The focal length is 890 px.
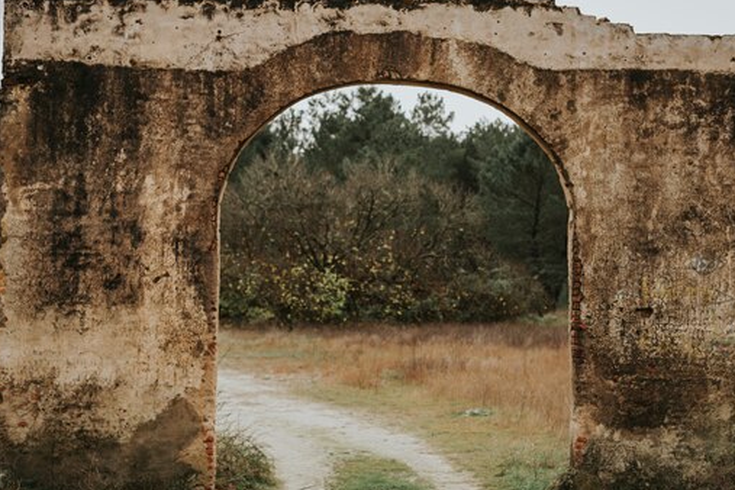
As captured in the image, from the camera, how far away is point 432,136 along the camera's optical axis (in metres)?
36.2

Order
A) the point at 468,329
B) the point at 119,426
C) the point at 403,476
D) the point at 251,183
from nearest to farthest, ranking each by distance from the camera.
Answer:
the point at 119,426
the point at 403,476
the point at 468,329
the point at 251,183

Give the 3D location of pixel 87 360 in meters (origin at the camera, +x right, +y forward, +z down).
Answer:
(-2.08, 6.66, 0.86)

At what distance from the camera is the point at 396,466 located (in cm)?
865

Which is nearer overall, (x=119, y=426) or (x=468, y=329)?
(x=119, y=426)

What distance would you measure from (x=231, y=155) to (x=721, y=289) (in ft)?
12.7

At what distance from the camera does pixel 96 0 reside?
6804 mm

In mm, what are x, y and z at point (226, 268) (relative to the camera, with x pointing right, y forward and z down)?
(-3584, 22762, 610)

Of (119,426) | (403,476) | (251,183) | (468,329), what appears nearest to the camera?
(119,426)

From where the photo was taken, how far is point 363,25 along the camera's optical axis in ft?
22.2

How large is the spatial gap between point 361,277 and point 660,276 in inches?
627

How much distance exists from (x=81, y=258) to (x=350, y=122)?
27.2 metres

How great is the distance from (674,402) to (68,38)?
17.6 feet

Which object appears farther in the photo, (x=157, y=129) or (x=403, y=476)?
(x=403, y=476)

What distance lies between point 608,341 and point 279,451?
165 inches

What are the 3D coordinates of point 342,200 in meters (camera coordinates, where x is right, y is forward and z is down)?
(-0.64, 23.29, -1.16)

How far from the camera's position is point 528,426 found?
10075 mm

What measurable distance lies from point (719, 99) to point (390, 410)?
6.63 metres

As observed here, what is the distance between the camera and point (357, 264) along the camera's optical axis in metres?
22.5

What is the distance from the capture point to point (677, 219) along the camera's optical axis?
6.75 metres

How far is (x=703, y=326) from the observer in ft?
22.0

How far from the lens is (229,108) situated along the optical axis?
6741 mm
